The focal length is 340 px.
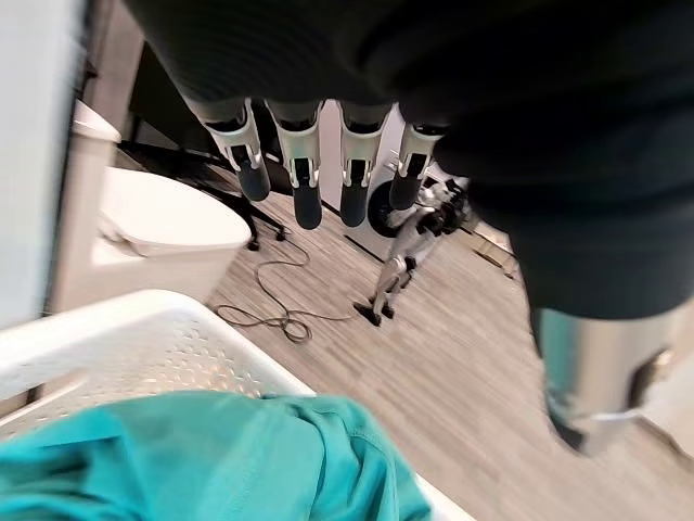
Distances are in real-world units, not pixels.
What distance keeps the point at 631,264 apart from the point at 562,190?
0.023 meters

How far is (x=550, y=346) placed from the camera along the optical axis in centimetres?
9.3

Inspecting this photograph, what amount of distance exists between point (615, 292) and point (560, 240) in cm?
1.9

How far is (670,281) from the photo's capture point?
0.070 meters

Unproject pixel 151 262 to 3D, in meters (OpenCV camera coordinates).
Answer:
(-0.418, -0.037, 0.700)

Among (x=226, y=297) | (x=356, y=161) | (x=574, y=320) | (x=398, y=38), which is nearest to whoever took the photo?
(x=398, y=38)

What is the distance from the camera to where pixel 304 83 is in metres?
0.070

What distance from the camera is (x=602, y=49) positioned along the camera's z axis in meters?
0.045

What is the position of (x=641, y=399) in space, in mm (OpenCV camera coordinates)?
(79, 33, 93)

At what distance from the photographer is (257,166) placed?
161 millimetres

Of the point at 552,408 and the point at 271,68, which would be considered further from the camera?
the point at 552,408

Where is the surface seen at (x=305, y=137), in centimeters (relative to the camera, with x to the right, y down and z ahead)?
(-2.1, -6.1, 14.6)

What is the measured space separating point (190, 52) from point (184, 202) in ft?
3.029

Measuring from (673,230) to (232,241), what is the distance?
34.88 inches

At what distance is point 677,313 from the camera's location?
0.078 metres

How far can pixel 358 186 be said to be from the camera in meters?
0.173

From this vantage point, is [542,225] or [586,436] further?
[586,436]

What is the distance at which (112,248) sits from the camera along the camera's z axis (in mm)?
656

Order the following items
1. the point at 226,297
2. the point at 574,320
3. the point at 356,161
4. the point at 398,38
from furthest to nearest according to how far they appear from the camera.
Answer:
the point at 226,297, the point at 356,161, the point at 574,320, the point at 398,38

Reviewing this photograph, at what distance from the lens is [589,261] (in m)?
0.070

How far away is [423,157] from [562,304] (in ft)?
0.306

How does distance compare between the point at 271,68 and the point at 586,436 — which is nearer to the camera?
the point at 271,68
